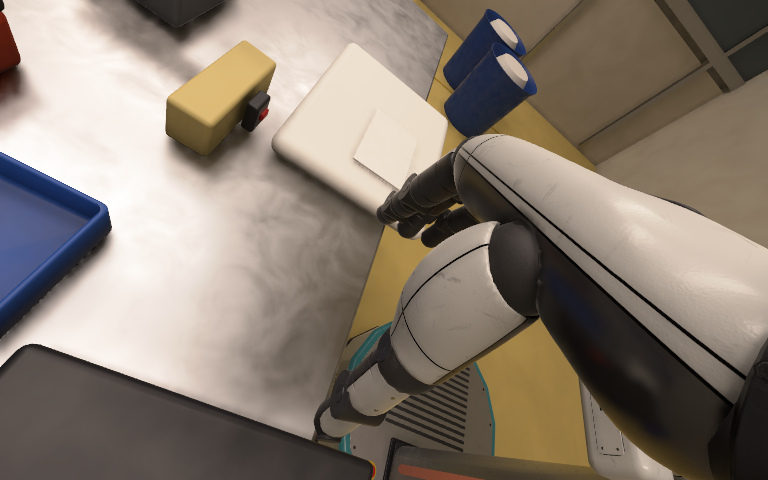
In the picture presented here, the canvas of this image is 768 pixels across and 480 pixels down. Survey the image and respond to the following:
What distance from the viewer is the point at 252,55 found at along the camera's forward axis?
412 mm

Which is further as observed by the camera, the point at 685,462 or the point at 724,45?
the point at 724,45

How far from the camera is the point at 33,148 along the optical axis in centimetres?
29.5

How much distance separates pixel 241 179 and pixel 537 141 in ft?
11.743

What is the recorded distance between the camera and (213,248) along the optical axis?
345mm

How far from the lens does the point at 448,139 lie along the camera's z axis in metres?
2.359

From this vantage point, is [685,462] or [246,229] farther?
[246,229]

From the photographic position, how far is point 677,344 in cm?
6.2

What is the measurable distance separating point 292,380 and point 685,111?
4.729 meters

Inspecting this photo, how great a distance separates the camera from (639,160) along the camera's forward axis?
3584 mm

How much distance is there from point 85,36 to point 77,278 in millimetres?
293

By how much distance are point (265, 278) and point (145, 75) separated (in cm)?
28.9

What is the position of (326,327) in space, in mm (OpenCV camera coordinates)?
(-68, 104, 377)

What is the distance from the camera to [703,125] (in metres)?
3.174

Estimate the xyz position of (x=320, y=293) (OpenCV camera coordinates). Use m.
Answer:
(-0.078, 0.066, 0.391)

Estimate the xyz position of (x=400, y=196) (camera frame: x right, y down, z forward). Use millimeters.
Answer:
(12, -31, 229)

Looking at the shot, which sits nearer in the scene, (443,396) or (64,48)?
(64,48)

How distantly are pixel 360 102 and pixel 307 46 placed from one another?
0.162 metres

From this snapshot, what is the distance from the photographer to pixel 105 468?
0.704 feet

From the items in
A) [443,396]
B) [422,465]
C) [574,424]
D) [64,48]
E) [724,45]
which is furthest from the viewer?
[724,45]

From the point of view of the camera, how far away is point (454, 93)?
2.439 m

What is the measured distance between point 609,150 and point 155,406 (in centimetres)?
483.7

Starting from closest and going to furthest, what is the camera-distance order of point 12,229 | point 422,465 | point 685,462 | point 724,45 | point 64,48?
point 685,462 < point 12,229 < point 64,48 < point 422,465 < point 724,45
